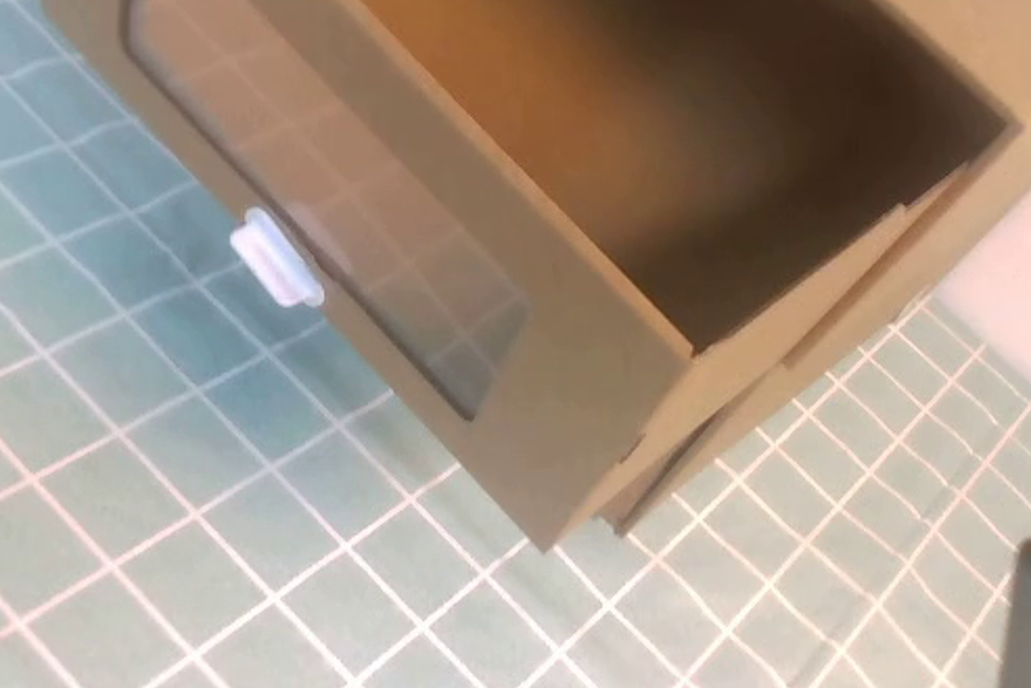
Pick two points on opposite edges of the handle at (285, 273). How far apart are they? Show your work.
Real size ≈ 3.5 cm
Edge pixels: (245, 222), (311, 306)
Apparent size = √((311 - 245)² + (306 - 222)²) = 107 px
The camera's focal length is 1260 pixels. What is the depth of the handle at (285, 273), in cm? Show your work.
Depth = focal length · real size / apparent size = 1260 · 3.5 / 107 = 41.2 cm
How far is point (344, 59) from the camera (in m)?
0.365
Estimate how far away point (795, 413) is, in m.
0.711
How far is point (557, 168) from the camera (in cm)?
53.7
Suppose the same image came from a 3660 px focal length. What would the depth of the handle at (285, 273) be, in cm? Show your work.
Depth = focal length · real size / apparent size = 3660 · 3.5 / 107 = 119.7 cm
